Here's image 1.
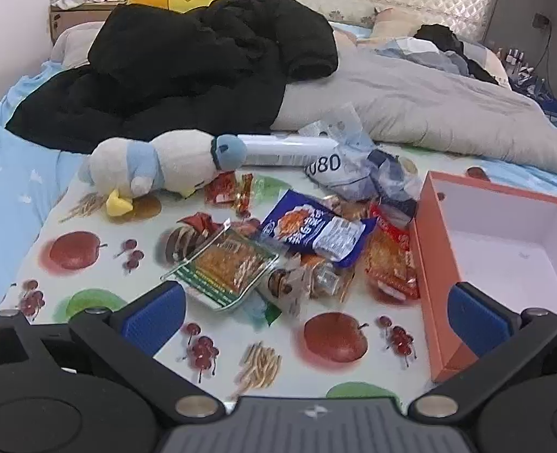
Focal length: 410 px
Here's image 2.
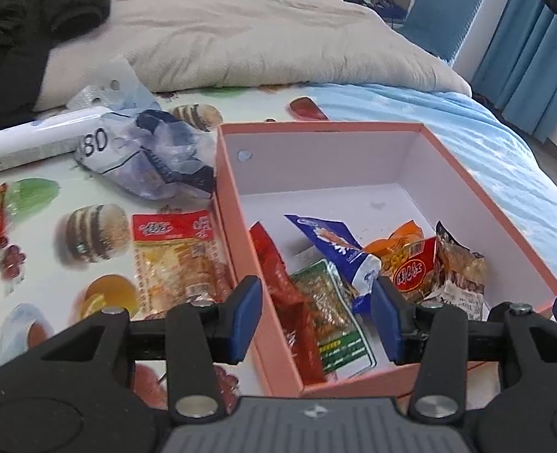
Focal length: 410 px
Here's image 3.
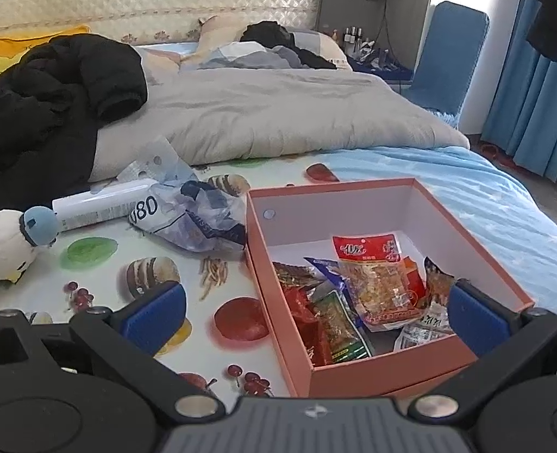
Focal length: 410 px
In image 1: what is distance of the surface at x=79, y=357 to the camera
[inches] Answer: Roughly 3.4 in.
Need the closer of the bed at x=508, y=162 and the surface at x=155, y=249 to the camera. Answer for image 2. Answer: Going with the surface at x=155, y=249.
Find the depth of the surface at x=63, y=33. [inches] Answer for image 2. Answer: Roughly 24.6 in.
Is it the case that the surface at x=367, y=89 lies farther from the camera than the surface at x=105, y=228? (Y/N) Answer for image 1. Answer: Y.
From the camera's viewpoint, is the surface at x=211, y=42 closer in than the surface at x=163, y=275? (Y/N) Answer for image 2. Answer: N.
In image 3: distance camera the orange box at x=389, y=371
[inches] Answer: About 16.1 in from the camera.
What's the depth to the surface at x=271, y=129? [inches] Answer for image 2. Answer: I'd say 20.0 in.
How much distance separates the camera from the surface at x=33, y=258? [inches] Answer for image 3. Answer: 23.0 in, roughly.
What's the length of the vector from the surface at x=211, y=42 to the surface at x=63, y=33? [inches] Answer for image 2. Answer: Somewhere around 11.9 in.
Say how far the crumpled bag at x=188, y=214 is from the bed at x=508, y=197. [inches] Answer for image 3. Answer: ~30.2 in
